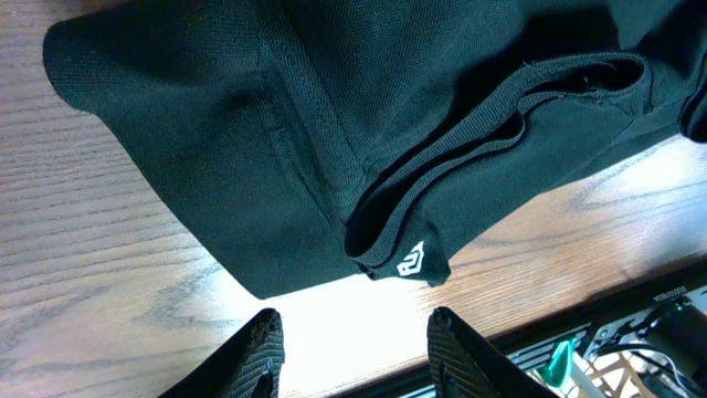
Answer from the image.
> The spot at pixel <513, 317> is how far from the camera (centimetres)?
Around 35.3 centimetres
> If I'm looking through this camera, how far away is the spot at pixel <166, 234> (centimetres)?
Around 18.3 centimetres
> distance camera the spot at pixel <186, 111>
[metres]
Around 0.146 metres
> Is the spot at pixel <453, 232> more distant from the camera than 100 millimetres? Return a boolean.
True
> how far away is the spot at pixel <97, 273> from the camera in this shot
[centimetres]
Around 18.2 centimetres
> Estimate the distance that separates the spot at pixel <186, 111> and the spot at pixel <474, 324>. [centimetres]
Around 30.3 centimetres
